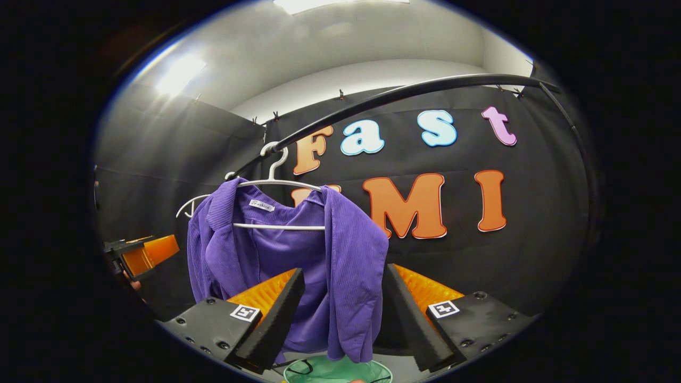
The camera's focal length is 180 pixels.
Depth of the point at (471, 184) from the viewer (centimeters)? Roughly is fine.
61 centimeters
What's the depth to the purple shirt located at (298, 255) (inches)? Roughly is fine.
13 inches
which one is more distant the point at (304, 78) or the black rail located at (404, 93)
the point at (304, 78)
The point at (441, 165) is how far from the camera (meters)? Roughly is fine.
0.69 meters
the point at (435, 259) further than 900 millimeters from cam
no
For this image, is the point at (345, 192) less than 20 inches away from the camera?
no
